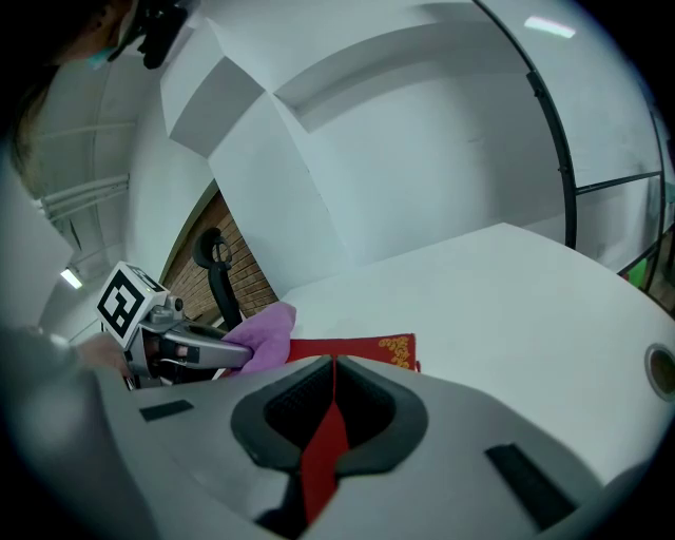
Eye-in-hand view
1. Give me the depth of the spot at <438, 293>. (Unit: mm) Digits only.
255
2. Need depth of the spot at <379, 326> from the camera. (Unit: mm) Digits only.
257
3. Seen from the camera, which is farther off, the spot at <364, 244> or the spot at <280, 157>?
spot at <364, 244>
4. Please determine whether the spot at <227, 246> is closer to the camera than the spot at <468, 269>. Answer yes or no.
no
